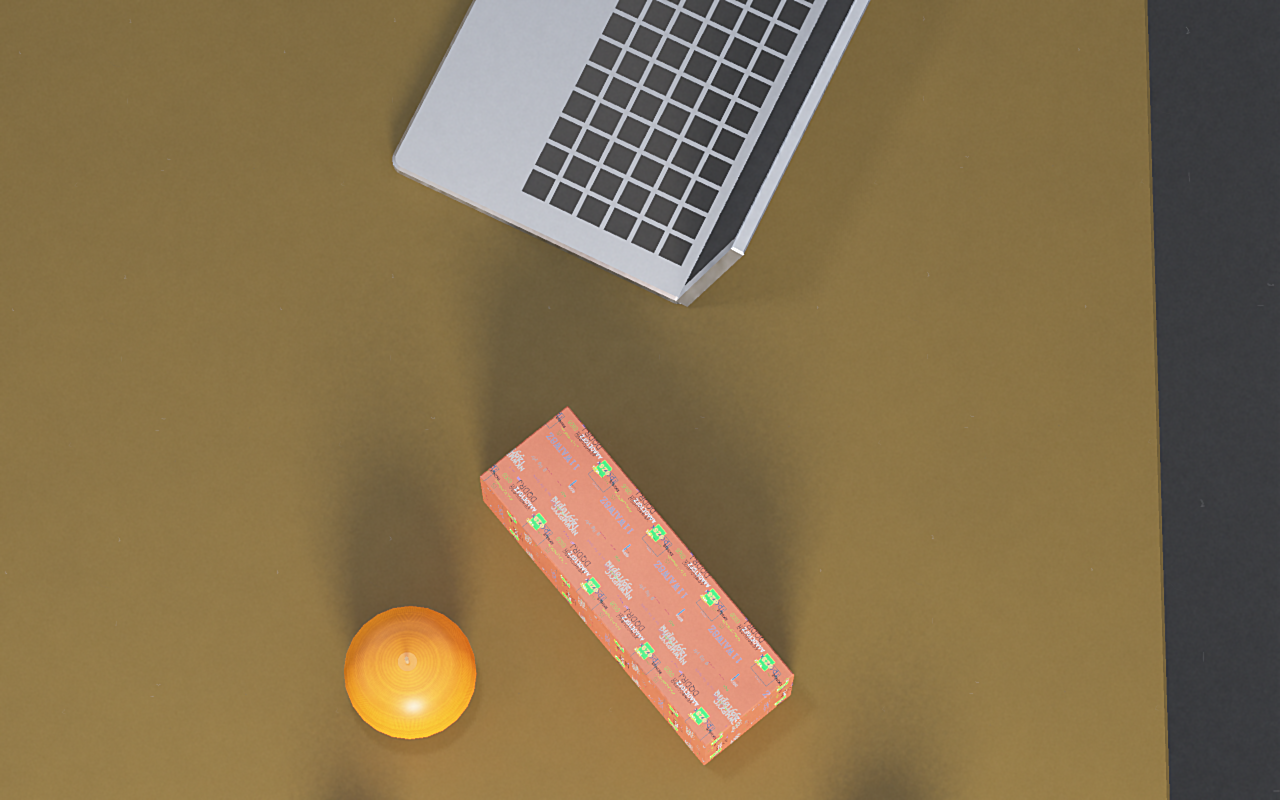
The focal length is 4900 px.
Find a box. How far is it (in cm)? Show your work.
Location: (636, 585)
Edge pixels: (519, 444), (753, 724)
Span in the image = sqrt((753 - 519)^2 + (724 - 444)^2) = 365 px
True span ≈ 22.0 cm
Distance = focal length * true span / span in the image = 4900 * 22.0 / 365 = 295.3 cm
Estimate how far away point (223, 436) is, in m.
3.04
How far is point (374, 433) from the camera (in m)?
3.04
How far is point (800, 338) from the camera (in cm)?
305.3
